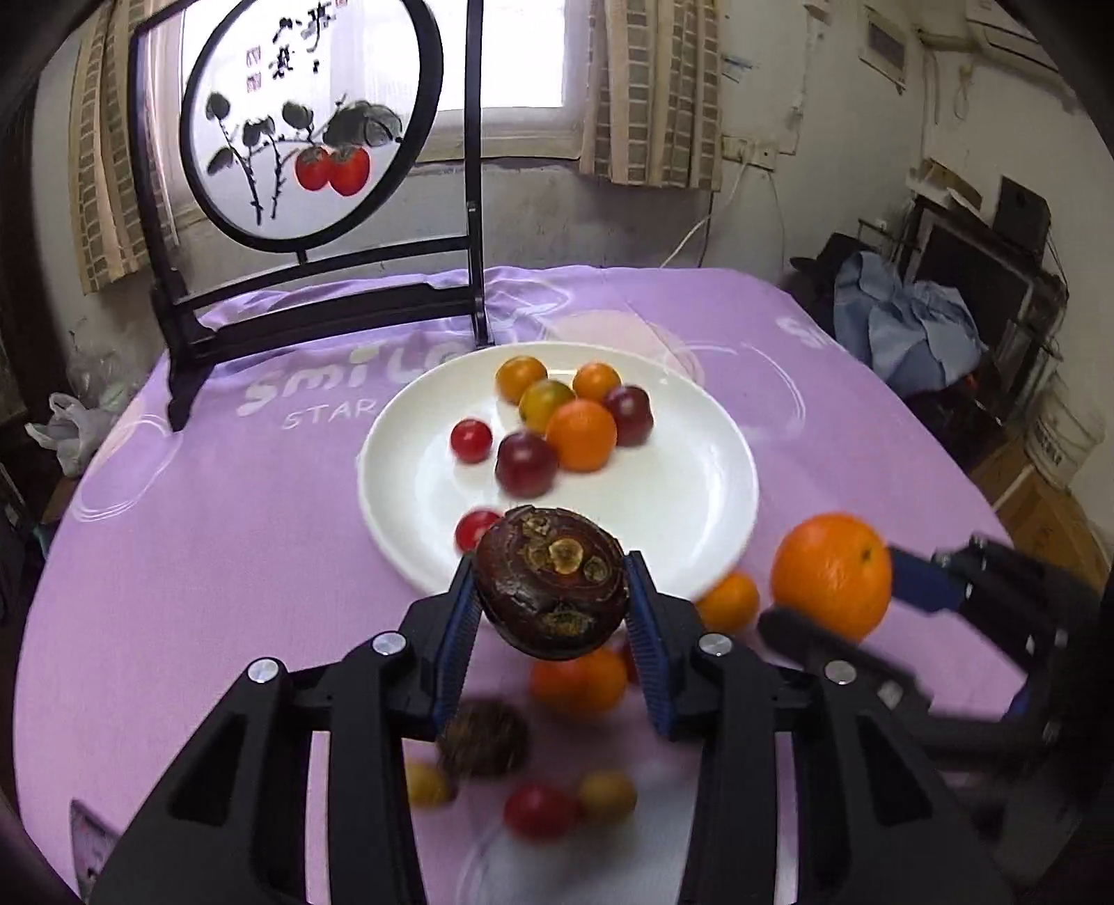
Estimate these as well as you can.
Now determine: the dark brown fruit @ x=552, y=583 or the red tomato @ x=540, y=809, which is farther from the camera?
The red tomato.
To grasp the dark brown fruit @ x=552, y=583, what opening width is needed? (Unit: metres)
roughly 0.038 metres
